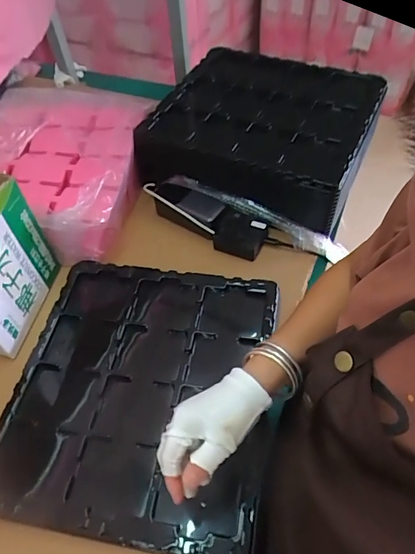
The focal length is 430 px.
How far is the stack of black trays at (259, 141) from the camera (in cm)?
84.2
